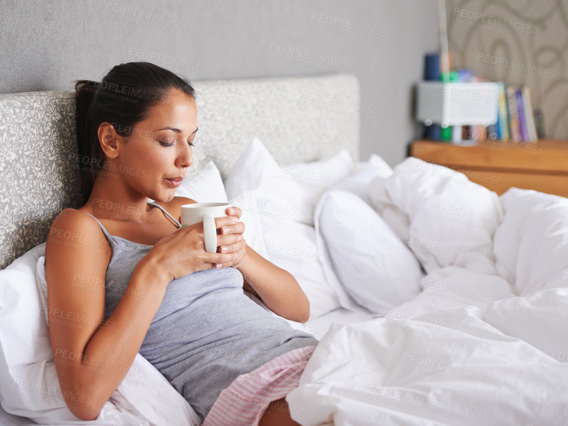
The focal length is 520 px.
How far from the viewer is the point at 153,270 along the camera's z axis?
889 millimetres

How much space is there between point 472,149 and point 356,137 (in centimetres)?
121

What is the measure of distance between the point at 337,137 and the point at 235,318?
147 centimetres

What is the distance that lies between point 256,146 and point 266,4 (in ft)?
2.10

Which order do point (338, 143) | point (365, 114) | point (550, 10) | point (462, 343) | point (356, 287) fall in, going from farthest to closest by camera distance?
point (550, 10), point (365, 114), point (338, 143), point (356, 287), point (462, 343)

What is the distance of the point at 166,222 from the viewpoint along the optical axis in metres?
1.13

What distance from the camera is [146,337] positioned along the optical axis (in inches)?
37.8

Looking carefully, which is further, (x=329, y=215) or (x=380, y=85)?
(x=380, y=85)

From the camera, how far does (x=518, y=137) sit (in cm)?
360

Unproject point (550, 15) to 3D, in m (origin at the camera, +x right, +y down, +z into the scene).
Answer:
(1.83, -1.35, 3.56)

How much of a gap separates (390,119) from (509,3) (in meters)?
1.39

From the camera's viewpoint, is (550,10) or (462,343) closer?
(462,343)

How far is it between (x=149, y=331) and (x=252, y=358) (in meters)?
0.20

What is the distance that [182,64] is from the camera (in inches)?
59.5

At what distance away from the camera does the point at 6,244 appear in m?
0.91

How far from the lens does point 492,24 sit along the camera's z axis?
3737mm

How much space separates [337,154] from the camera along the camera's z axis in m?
2.09

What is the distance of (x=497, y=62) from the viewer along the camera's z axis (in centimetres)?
376

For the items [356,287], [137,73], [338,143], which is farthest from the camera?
[338,143]

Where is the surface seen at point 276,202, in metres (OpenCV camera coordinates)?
(-0.02, -0.03, 1.58)

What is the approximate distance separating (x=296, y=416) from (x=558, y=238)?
96 centimetres

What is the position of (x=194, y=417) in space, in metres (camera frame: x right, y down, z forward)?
(-0.16, 0.36, 0.92)

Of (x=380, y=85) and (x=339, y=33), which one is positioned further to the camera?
(x=380, y=85)
